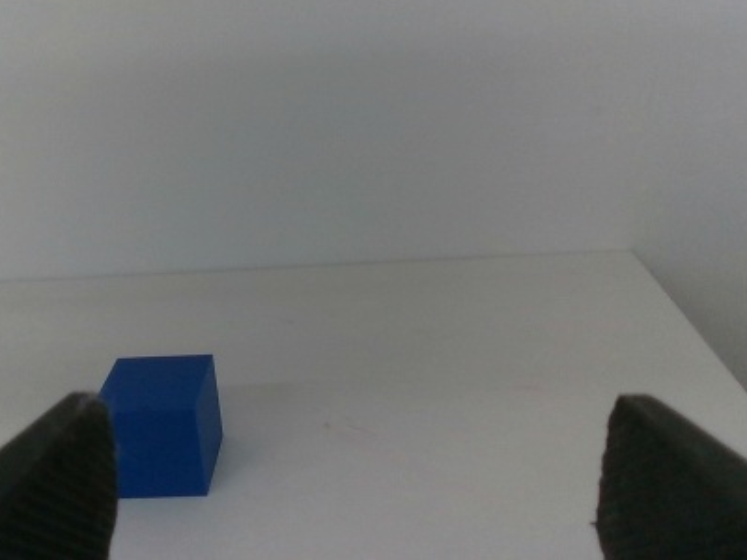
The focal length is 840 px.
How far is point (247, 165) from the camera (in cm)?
65.0
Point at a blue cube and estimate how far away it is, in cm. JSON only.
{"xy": [163, 426], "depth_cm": 39.4}
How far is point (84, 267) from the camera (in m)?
0.687
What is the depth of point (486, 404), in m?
0.472
